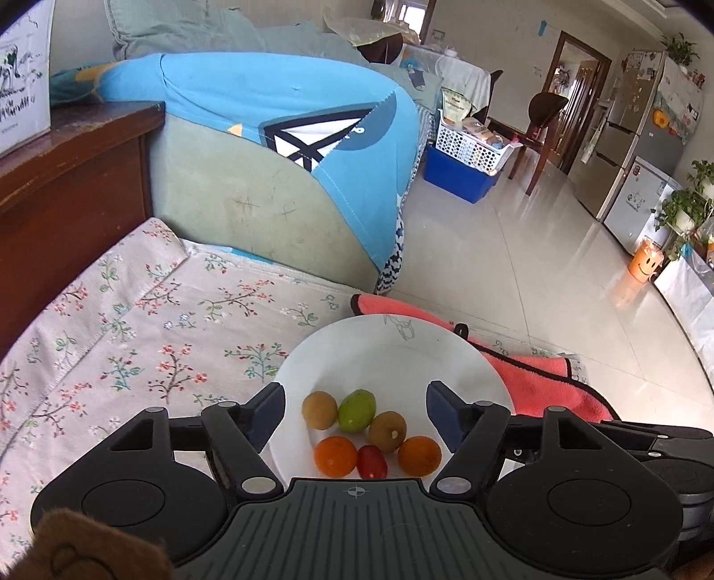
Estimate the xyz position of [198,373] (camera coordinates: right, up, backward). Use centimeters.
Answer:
(-13.7, -5.6, -26.1)

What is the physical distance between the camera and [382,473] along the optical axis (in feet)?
0.704

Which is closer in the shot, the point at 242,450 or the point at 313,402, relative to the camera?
the point at 242,450

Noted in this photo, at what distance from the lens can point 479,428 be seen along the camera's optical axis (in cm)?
8.7

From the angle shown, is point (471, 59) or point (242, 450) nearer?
point (242, 450)

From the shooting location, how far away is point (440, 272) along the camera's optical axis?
108.7cm

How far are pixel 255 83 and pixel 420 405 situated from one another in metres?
0.348

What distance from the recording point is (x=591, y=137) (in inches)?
102.02

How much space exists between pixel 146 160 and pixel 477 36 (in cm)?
474.3

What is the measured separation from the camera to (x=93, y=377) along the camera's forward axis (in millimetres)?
223

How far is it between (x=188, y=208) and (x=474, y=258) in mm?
1068

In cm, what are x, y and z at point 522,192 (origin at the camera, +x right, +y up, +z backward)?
(123.6, 87.3, -217.4)

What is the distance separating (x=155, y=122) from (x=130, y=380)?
28.8 centimetres

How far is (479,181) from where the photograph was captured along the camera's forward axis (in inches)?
61.56

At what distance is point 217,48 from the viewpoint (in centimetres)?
55.5

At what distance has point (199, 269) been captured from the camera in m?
0.354

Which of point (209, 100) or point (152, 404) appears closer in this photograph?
point (152, 404)

